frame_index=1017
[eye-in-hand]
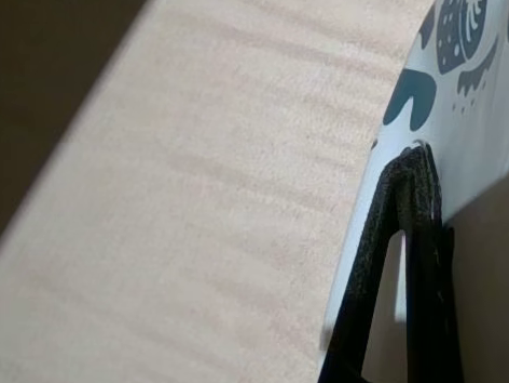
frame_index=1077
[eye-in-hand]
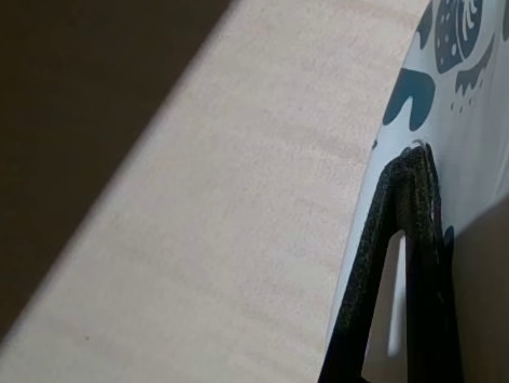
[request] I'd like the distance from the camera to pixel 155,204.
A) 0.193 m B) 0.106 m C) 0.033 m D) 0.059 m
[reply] A
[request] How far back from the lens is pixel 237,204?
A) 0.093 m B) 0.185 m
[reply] B
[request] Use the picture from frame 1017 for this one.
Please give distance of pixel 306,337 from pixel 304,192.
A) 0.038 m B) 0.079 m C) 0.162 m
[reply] A
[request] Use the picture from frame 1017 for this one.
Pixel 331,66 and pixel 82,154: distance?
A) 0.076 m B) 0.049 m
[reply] A
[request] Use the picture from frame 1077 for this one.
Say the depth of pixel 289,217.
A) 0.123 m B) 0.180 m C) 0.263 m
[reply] B
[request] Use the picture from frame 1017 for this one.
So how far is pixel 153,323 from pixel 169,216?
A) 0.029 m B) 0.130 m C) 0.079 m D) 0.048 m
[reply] A
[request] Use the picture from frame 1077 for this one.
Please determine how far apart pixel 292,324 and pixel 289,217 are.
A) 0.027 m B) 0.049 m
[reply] A
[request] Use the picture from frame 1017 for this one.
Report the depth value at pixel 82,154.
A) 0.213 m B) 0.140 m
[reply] A
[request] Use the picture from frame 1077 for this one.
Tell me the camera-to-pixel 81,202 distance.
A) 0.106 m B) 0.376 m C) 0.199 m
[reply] C
